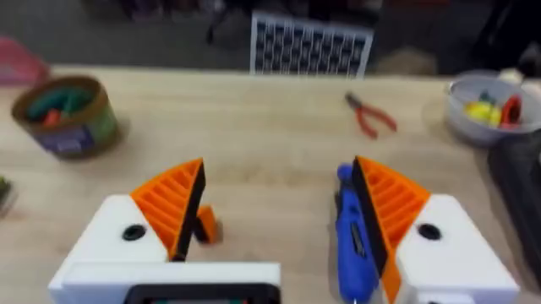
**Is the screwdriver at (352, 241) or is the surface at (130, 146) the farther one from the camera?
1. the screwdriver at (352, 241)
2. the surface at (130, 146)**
2

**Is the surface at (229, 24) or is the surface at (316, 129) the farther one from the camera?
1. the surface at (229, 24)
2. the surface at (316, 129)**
1

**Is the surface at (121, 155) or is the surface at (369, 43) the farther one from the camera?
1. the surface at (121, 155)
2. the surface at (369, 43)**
2

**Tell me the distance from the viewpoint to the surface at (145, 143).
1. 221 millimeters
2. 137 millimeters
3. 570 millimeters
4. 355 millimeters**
3

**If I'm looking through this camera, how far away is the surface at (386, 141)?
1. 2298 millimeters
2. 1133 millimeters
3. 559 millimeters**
3

